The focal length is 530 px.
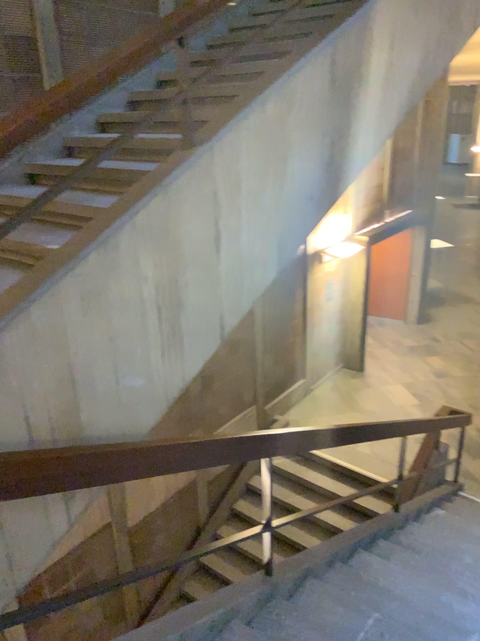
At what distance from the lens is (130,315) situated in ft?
6.04

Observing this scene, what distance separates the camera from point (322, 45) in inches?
99.1

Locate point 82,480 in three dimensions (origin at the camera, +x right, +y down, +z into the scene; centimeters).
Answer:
(-46, 49, 155)

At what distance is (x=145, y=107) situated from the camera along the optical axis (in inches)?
146

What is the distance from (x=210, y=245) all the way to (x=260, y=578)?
65.9 inches

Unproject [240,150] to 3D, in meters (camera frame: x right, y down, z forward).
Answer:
(0.00, -0.65, 2.11)

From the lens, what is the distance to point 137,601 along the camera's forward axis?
2.05m

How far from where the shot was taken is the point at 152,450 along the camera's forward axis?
5.91 ft

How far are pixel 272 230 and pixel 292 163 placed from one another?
357 millimetres

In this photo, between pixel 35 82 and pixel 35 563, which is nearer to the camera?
pixel 35 563

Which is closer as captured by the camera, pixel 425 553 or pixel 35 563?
pixel 35 563

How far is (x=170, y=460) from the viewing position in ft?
6.11

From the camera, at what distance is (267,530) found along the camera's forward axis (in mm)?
2541

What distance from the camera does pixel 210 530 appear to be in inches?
89.4

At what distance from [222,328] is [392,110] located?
191 centimetres

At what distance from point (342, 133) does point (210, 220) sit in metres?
1.13

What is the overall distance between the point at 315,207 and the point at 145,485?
1580mm

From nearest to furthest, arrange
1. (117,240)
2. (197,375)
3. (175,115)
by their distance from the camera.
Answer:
(117,240), (197,375), (175,115)

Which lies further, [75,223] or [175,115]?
[175,115]

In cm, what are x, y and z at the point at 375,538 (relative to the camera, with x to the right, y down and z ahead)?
(95, 156, 369)

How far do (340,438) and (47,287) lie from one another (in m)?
1.91

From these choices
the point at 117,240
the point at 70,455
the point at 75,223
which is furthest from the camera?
the point at 75,223

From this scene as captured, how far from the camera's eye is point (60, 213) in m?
2.81
